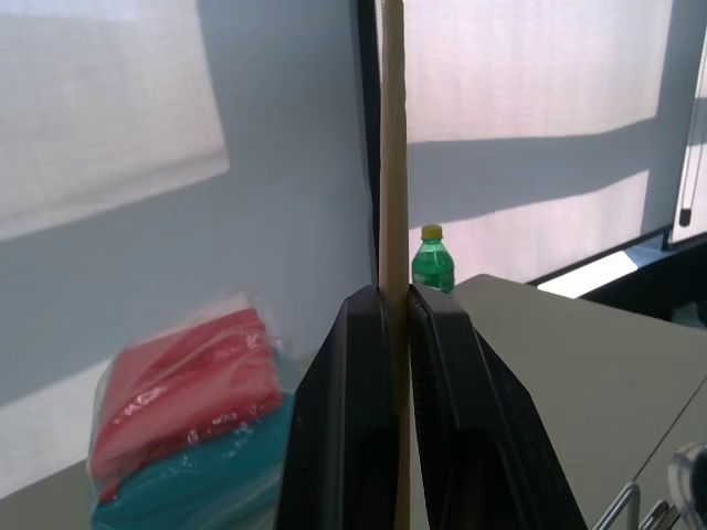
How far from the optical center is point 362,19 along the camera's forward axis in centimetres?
80.5

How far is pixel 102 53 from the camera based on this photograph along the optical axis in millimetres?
584

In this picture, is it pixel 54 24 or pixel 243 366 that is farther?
pixel 54 24

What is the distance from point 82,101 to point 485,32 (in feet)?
2.64

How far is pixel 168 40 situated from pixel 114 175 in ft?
0.69

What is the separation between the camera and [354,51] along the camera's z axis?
80.8cm

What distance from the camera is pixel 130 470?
347mm

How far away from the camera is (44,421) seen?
2.083 ft

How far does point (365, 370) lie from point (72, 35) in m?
0.69

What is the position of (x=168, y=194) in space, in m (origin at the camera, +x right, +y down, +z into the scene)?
(-0.285, -0.110, 0.677)

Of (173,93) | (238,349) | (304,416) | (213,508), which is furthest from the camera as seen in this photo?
(173,93)

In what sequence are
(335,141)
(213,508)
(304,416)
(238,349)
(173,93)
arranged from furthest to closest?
(335,141), (173,93), (238,349), (213,508), (304,416)

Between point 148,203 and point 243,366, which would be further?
point 148,203

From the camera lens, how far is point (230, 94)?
69.7 centimetres

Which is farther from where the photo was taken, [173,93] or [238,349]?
[173,93]

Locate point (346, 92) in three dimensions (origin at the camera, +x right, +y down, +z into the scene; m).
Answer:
(-0.012, -0.324, 0.818)

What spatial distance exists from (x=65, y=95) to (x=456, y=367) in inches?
26.91

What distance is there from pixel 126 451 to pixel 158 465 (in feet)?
0.12

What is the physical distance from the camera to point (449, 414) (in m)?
0.06

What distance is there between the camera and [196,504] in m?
0.34

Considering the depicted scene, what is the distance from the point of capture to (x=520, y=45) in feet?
3.35

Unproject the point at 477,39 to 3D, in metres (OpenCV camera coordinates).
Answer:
(0.271, -0.493, 0.947)

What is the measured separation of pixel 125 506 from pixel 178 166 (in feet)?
1.61
